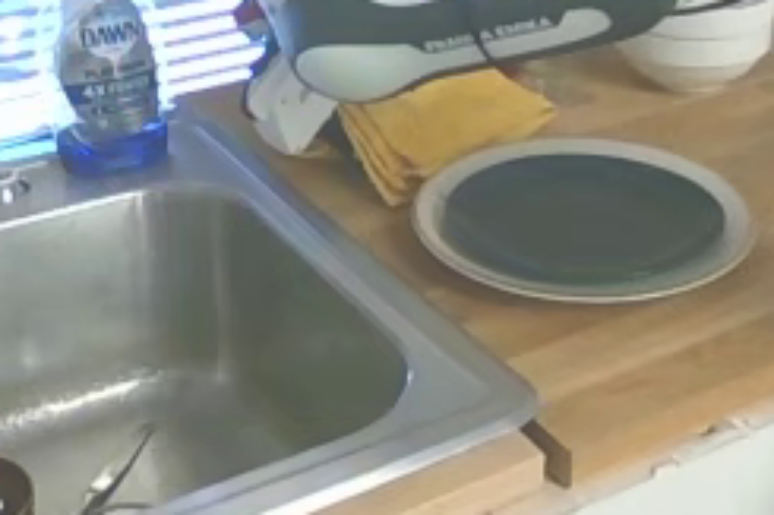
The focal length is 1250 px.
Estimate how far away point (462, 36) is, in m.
0.73
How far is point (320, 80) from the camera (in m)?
0.79
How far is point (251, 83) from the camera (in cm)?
92.5
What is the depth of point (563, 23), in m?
0.70
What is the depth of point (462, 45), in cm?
73.8
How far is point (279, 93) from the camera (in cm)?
93.0
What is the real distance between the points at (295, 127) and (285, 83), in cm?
4.7
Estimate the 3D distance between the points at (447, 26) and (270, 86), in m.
0.23
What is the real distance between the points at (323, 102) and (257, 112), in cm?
6.5
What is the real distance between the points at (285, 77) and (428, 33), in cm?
21.8
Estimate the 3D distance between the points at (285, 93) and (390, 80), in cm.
17.4
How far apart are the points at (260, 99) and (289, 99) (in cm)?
2.2
